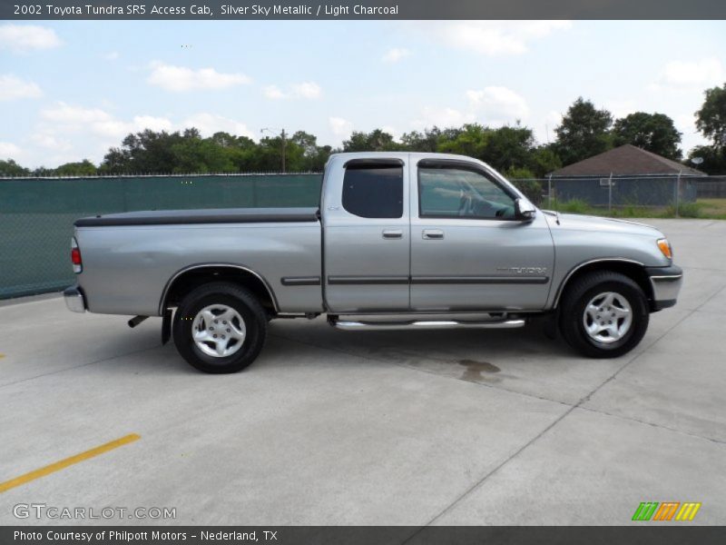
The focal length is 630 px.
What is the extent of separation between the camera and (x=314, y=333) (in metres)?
7.12

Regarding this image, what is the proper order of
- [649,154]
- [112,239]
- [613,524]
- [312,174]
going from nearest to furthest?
[613,524], [112,239], [312,174], [649,154]

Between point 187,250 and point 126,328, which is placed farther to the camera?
point 126,328

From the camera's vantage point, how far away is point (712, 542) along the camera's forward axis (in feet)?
10.0

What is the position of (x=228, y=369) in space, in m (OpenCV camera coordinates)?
(-1.21, 0.87, 5.62)

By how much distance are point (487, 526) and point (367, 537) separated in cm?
62

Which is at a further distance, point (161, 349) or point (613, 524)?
point (161, 349)

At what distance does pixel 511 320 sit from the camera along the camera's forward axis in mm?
5953

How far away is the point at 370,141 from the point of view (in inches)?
2931

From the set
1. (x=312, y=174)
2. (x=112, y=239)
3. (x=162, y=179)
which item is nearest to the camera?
(x=112, y=239)

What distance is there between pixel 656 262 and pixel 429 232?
2166 millimetres

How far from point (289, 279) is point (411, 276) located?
1.10m

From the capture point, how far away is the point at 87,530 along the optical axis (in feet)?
10.5

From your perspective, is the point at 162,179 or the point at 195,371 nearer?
the point at 195,371

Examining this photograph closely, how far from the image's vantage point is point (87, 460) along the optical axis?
396cm

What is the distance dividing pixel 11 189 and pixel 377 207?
6.77 metres

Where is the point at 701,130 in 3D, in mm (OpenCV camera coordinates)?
(36965, -15489, 68375)

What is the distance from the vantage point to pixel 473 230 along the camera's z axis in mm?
5676

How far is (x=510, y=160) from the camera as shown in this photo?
49.4 metres

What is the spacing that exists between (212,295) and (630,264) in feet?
12.7

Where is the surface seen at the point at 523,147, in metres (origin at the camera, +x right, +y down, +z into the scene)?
(12.71, -9.90, 49.75)

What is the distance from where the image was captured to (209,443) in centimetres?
419

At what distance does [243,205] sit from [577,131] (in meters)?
57.1
